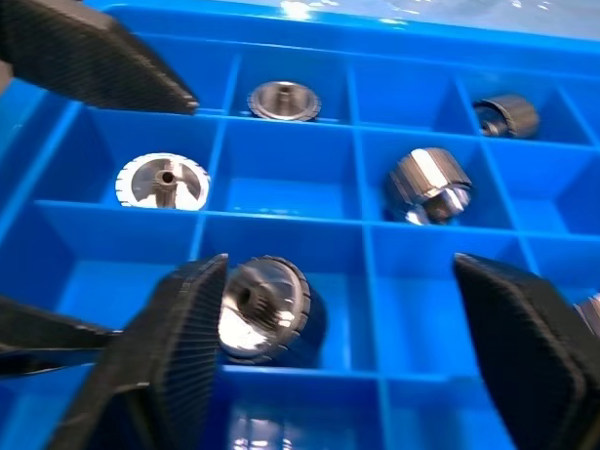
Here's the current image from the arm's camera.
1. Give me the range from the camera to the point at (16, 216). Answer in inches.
4.3 inches
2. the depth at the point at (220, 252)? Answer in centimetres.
13.7 centimetres
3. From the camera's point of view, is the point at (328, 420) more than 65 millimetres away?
yep
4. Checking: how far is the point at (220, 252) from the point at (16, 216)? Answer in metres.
0.062 metres
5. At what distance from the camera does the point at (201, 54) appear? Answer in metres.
0.170 metres
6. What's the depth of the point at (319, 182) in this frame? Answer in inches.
6.9 inches
